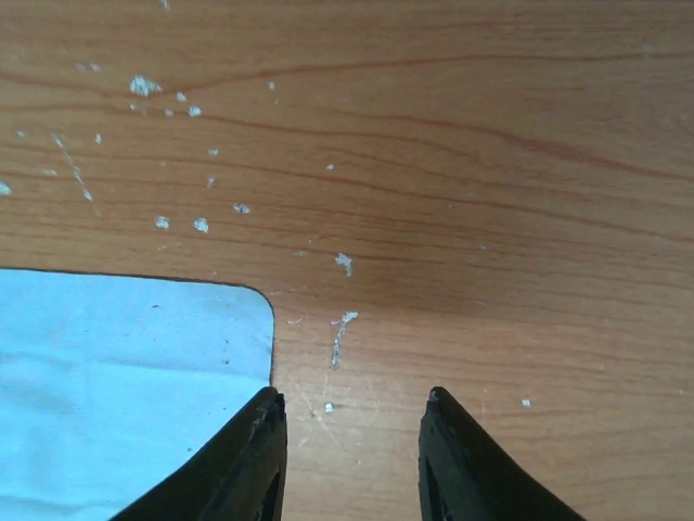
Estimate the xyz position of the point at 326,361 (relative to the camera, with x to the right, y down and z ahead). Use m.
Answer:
(-0.006, 0.033, 0.137)

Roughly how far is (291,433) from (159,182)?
0.299ft

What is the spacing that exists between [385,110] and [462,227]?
0.042m

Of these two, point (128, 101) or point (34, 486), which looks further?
point (34, 486)

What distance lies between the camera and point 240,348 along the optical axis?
137 mm

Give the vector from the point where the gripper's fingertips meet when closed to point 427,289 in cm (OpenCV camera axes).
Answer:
(2.4, -2.3, 3.7)

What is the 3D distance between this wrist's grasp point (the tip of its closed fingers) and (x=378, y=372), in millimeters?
43

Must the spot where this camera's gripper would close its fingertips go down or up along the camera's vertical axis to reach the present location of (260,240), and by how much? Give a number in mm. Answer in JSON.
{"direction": "up", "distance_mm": 38}

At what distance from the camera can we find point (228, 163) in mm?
127

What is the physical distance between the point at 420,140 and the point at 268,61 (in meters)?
0.050

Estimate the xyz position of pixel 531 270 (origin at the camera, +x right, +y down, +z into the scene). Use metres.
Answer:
(0.057, 0.004, 0.130)

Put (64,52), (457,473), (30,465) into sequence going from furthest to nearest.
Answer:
(30,465)
(64,52)
(457,473)

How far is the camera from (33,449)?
0.476 ft

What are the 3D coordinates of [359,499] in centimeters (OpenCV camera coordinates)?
(0.4, 8.3, 14.6)

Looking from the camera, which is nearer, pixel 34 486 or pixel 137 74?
pixel 137 74

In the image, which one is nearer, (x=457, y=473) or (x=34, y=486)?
(x=457, y=473)

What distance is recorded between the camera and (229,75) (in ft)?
0.403

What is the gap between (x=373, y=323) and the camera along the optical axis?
0.441ft

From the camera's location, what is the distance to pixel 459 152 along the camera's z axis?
12.5cm

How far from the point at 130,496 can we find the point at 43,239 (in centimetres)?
9.3

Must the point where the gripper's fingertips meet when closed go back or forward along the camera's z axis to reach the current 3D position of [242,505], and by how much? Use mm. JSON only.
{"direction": "back", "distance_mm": 29}

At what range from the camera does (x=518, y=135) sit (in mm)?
124

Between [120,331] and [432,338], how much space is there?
0.101m

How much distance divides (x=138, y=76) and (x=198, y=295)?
6.8cm

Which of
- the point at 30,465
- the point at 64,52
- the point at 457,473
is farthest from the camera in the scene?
the point at 30,465

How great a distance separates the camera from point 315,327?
135 mm

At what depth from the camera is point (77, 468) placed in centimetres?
14.6
